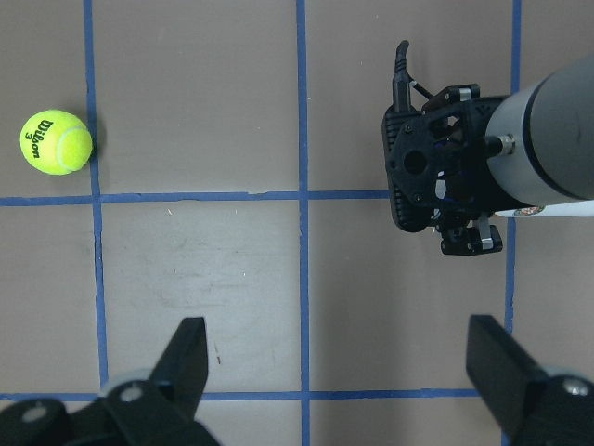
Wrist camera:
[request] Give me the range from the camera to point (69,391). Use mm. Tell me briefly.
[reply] Point (69,391) lies at roughly 505mm from the camera.
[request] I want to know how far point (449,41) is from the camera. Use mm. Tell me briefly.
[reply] The distance between the lens and point (449,41) is 497mm.
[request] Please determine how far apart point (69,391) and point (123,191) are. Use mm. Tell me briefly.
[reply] Point (69,391) and point (123,191) sit about 244mm from each other.
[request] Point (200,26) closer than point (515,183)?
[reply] no
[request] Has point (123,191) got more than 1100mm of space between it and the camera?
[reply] no
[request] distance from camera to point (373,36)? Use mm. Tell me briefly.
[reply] From the lens, point (373,36) is about 496mm away.
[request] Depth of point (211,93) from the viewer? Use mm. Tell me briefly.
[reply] The z-distance from the camera to point (211,93) is 498mm.
